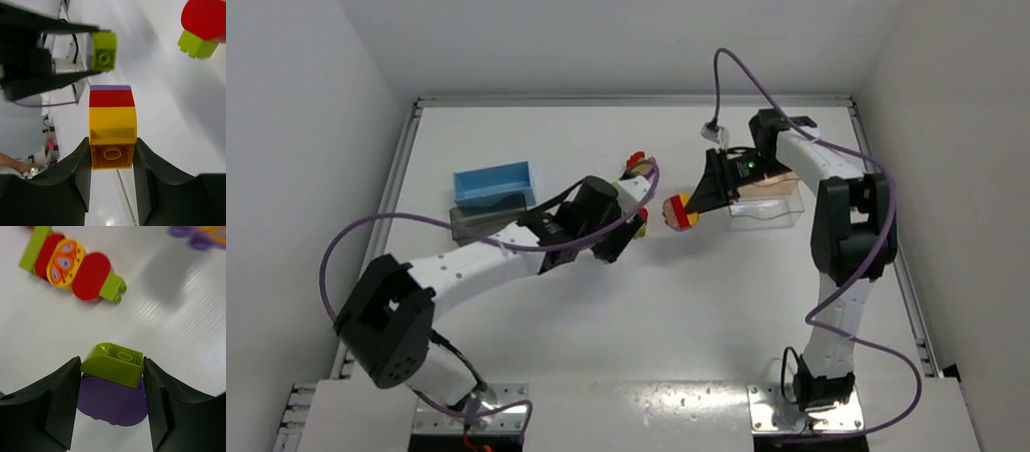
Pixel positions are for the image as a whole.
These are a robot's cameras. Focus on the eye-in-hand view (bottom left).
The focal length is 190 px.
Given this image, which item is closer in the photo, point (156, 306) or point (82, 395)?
point (82, 395)

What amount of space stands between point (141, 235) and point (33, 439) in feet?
0.85

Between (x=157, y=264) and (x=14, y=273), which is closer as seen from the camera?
(x=157, y=264)

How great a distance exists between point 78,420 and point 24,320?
0.564ft

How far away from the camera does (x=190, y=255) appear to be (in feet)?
0.78

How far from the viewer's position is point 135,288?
0.25 m

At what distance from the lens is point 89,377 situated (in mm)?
141

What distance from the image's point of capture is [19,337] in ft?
0.94

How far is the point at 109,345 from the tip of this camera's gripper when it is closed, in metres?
0.01

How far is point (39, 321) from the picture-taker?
28.0 centimetres

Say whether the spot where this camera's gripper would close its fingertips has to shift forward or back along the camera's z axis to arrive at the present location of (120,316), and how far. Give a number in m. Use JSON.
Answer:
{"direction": "forward", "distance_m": 0.109}

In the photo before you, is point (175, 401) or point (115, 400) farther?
point (115, 400)

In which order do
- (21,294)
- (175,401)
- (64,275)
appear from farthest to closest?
1. (21,294)
2. (64,275)
3. (175,401)

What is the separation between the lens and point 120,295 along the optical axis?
0.831ft

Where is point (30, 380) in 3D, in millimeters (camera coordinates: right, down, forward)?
(-127, 64, 288)

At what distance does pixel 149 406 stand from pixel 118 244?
22.2 cm

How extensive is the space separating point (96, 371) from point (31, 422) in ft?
0.24

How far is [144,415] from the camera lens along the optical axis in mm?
144

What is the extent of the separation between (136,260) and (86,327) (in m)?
0.12

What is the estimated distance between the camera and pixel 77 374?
0.445 ft

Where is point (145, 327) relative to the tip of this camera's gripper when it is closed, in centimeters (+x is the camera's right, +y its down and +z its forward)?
(4.5, -3.4, 10.4)

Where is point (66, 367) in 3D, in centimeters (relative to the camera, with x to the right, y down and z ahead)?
(-3.1, 1.9, 12.3)

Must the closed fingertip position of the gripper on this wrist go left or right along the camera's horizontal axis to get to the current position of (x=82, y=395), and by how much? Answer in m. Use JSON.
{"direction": "left", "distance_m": 0.023}

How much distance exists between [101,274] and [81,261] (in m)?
0.03

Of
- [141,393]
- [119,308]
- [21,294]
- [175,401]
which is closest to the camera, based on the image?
[175,401]

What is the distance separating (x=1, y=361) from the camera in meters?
0.29

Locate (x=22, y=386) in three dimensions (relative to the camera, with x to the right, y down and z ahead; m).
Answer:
(-0.141, 0.074, 0.291)
